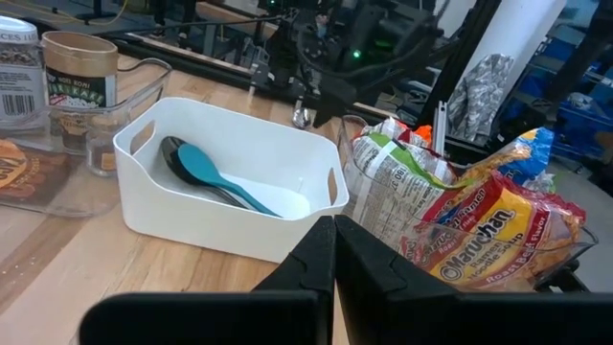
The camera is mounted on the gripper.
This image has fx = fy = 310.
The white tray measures 19 centimetres across.
